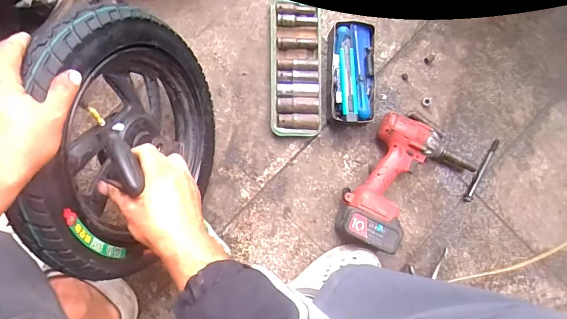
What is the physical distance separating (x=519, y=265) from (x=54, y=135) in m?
0.829

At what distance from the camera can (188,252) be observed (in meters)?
0.390

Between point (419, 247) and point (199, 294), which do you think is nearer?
point (199, 294)

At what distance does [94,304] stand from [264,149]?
15.06 inches

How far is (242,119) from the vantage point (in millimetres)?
748

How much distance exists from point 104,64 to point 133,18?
75 millimetres

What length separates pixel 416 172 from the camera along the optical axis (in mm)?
769

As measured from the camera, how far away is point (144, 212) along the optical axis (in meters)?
0.419

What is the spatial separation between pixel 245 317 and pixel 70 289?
1.297ft

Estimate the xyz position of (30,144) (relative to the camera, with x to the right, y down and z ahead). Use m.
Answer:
(-0.226, -0.014, 0.345)

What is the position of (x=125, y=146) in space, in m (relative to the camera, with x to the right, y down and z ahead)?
(-0.185, -0.015, 0.451)

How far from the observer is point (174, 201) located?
0.422m

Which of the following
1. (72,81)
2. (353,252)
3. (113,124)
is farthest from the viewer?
(353,252)

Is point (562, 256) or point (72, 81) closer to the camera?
point (72, 81)

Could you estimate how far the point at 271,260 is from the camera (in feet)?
2.389

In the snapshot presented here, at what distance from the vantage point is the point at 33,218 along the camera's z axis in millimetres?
399

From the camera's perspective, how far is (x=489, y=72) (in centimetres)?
79.4

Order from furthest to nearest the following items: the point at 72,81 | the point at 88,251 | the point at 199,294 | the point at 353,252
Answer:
the point at 353,252 → the point at 88,251 → the point at 72,81 → the point at 199,294

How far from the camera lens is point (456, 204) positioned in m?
0.770

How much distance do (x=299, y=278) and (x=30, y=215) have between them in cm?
46.2

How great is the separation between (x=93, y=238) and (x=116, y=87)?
0.641 ft

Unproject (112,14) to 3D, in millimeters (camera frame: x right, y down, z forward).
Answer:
(-204, -173, 461)

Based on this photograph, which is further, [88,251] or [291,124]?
[291,124]
